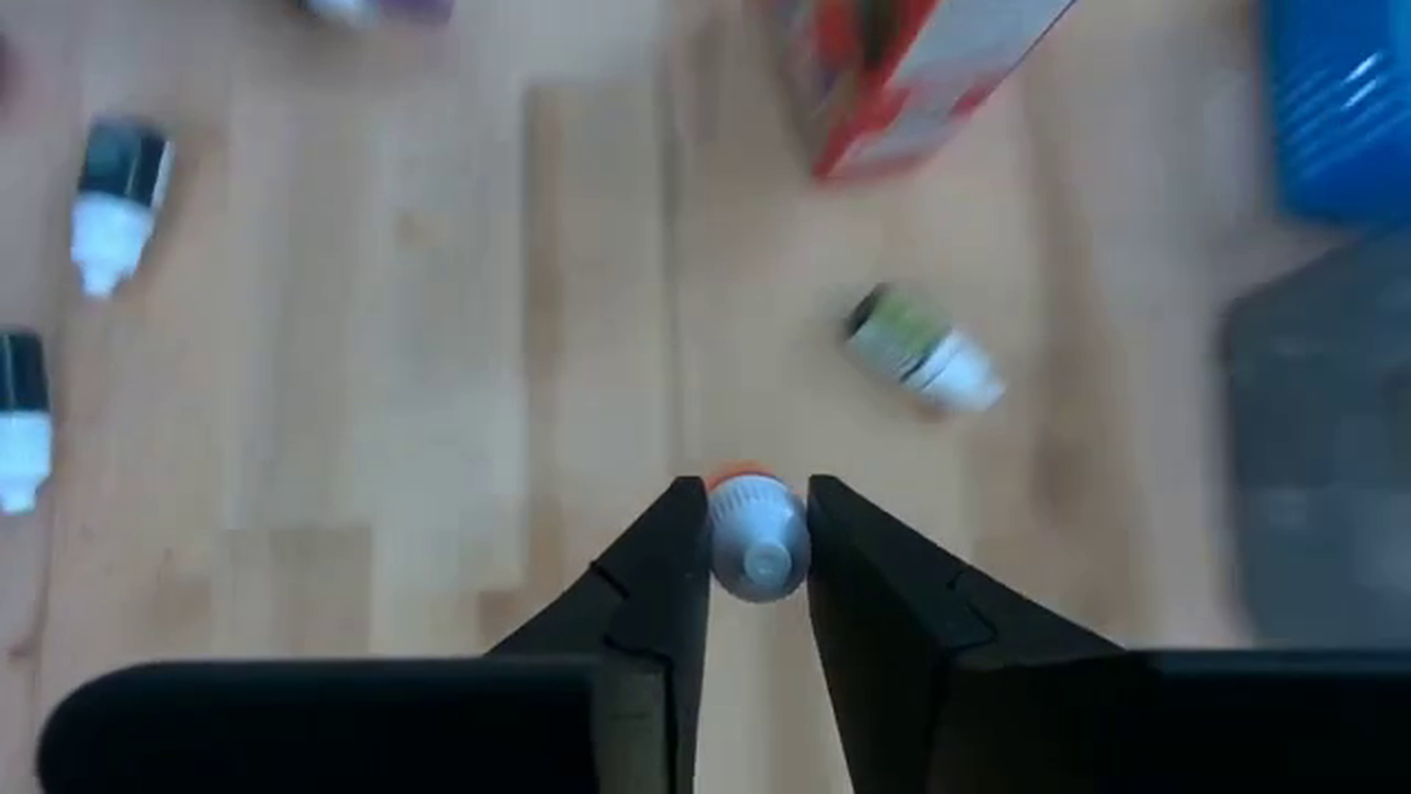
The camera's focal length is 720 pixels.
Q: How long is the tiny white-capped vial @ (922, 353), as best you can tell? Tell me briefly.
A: 0.051 m, roughly.
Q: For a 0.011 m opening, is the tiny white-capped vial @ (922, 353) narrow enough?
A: no
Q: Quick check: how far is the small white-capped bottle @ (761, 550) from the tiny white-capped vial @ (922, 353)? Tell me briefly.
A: approx 0.132 m
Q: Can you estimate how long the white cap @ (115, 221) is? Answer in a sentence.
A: I'd guess 0.027 m.
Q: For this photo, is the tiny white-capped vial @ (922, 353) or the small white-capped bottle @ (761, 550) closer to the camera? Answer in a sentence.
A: The small white-capped bottle is closer.
